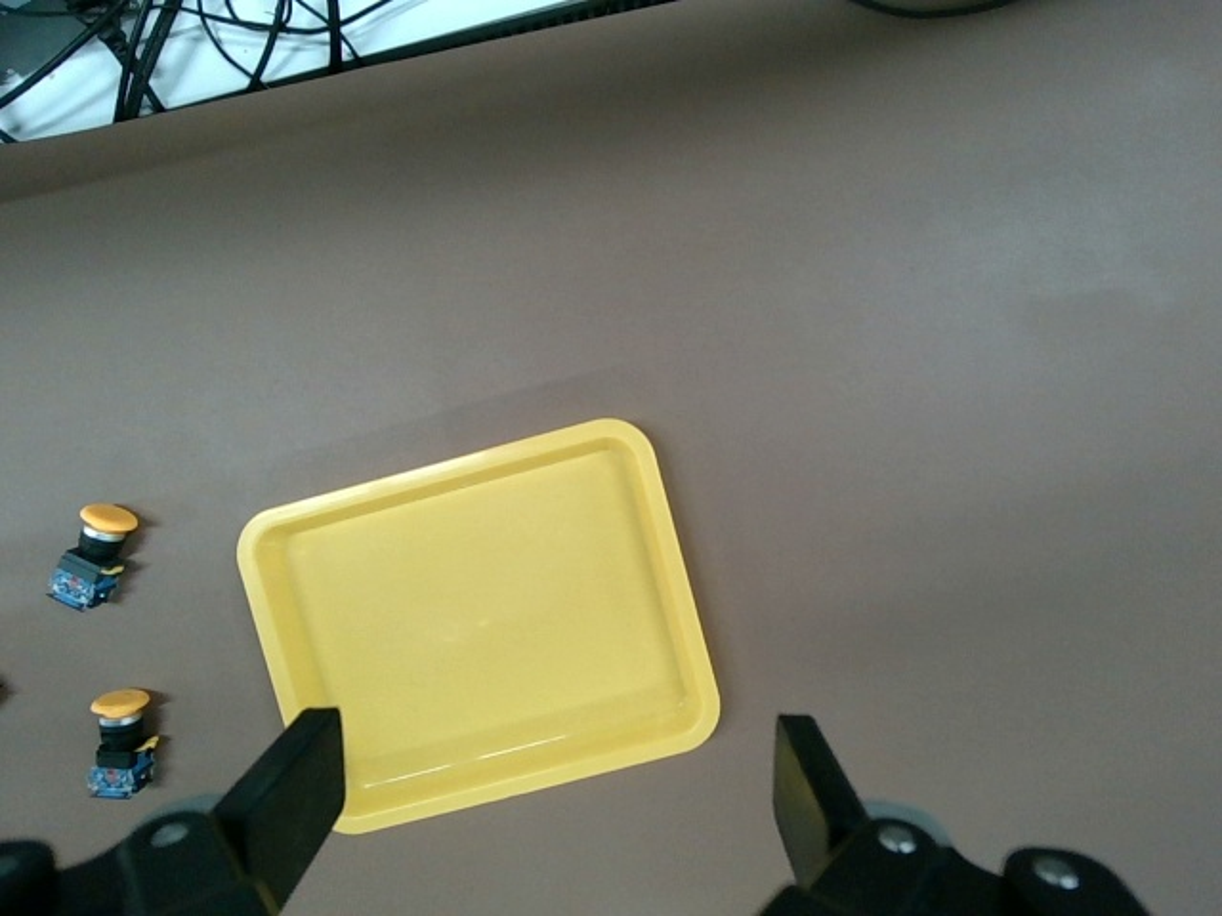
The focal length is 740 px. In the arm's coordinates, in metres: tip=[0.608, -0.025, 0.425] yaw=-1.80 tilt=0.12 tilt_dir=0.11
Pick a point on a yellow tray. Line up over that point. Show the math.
Yellow tray: pixel (489, 609)
Where the gripper would land: (620, 535)
Error right in the image ≈ -0.106 m
Error up in the image ≈ -0.059 m
Image right, in the arm's axes = (cos(yaw), sin(yaw)) = (cos(-1.80), sin(-1.80)) = (-0.227, -0.974)
Image up, in the arm's axes = (-sin(yaw), cos(yaw)) = (0.974, -0.227)
Move = error right × image right + error up × image up = -0.106 × (-0.227, -0.974) + (-0.059) × (0.974, -0.227) = (-0.033, 0.117) m
Target = tip + move = (0.608, -0.025) + (-0.033, 0.117) = (0.575, 0.092) m
Distance to move = √((-0.033)² + 0.117²) = 0.122 m
Lined up before moving (within 0.02 m)? 0.122 ≥ 0.02, so no
